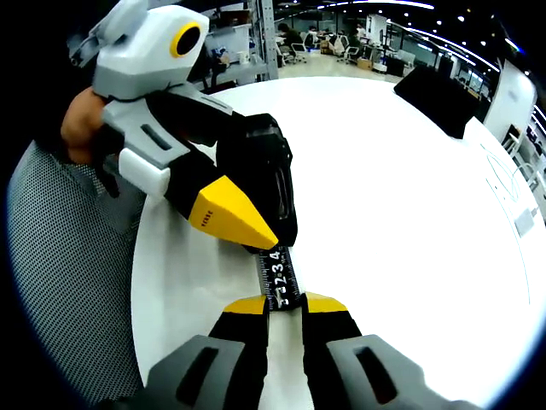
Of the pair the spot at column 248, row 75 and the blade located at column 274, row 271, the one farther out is the spot at column 248, row 75.
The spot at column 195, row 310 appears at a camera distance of 118mm.
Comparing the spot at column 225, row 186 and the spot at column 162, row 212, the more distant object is the spot at column 162, row 212.
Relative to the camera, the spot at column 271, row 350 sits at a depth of 100mm.
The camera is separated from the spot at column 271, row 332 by 108mm.
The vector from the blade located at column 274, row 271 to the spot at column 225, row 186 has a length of 67mm.
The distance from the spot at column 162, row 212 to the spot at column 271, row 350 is 178mm.
